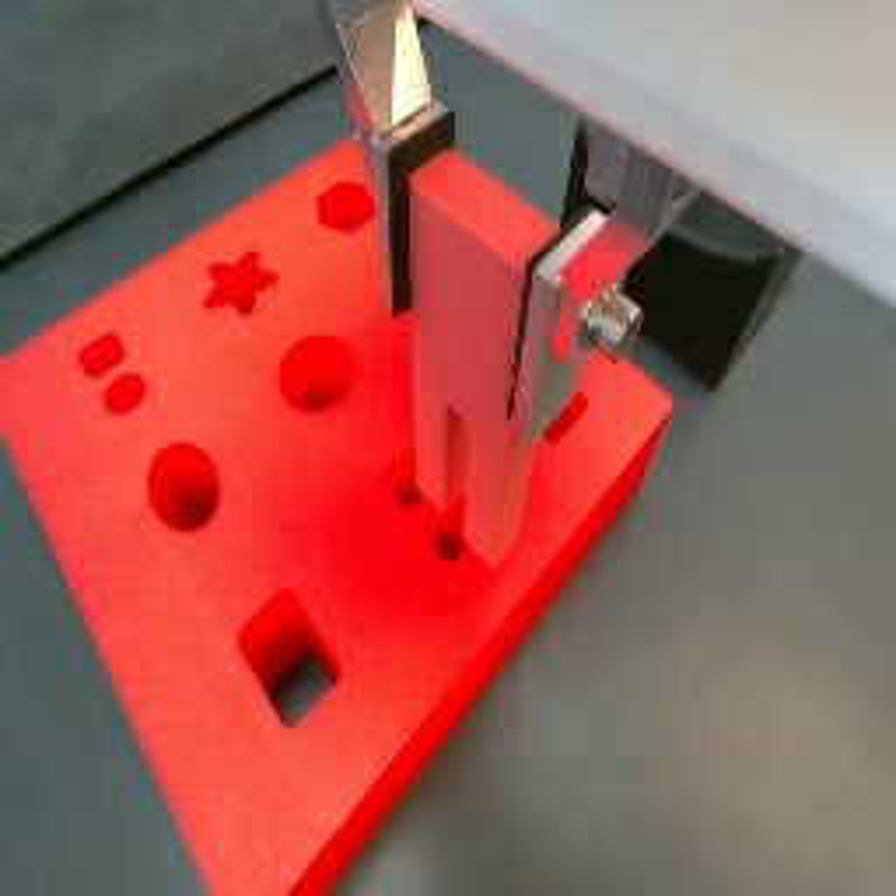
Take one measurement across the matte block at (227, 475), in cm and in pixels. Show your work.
Actual span ≈ 24.0 cm
Opposite edges: (48, 334), (488, 680)
Apparent span = √((488 − 48)² + (680 − 334)²) = 560 px
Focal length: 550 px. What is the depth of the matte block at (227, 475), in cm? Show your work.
Depth = focal length × actual span ÷ apparent span = 550 × 24.0 ÷ 560 = 23.6 cm
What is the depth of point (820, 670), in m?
0.242
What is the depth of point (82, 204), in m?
0.372
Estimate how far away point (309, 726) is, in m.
0.183
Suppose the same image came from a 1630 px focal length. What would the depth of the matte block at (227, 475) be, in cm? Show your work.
Depth = focal length × actual span ÷ apparent span = 1630 × 24.0 ÷ 560 = 69.9 cm
